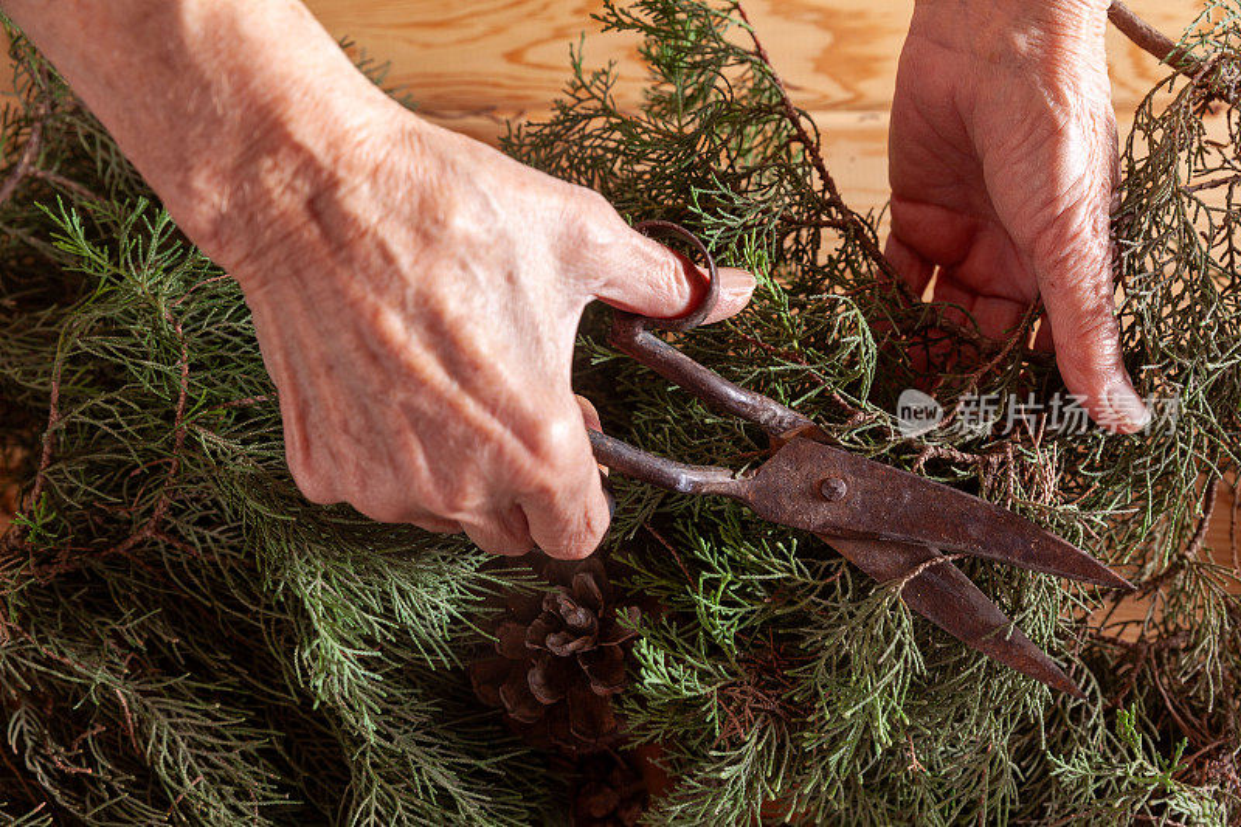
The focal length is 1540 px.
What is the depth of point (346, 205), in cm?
37.4
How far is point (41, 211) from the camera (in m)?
0.522
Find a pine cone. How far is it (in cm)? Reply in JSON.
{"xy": [560, 663], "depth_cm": 47.9}
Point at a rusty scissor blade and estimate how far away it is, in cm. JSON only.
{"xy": [903, 512], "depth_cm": 42.8}
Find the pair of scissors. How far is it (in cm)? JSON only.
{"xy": [855, 497], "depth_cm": 43.0}
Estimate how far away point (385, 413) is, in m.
0.385
